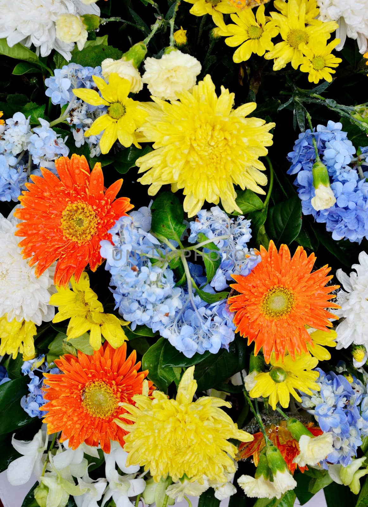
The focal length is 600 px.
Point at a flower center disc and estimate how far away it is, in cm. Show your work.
Location: (79, 222)
Edges: (76, 202), (82, 242)
Apparent span = √((82 − 76)² + (242 − 202)²) = 40 px
Real span ≈ 3.3 cm
Distance from the camera = focal length × real span ÷ apparent span = 600 × 3.3 ÷ 40 = 49.5 cm
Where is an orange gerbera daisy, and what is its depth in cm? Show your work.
Location: (68, 217)
Edges: (39, 275), (86, 161)
Apparent span = √((86 − 39)² + (275 − 161)²) = 123 px
Real span ≈ 9.9 cm
Distance from the camera = focal length × real span ÷ apparent span = 600 × 9.9 ÷ 123 = 48.3 cm
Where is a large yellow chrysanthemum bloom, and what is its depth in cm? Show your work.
Location: (205, 147)
Edges: (139, 130), (266, 153)
Apparent span = √((266 − 139)² + (153 − 130)²) = 129 px
Real span ≈ 10.0 cm
Distance from the camera = focal length × real span ÷ apparent span = 600 × 10.0 ÷ 129 = 46.5 cm
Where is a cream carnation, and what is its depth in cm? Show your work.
Location: (171, 74)
Edges: (143, 82), (200, 64)
Apparent span = √((200 − 143)² + (82 − 64)²) = 60 px
Real span ≈ 4.4 cm
Distance from the camera = focal length × real span ÷ apparent span = 600 × 4.4 ÷ 60 = 44.0 cm
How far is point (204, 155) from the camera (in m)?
0.463
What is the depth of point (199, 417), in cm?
48.5
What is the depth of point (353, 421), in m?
0.555
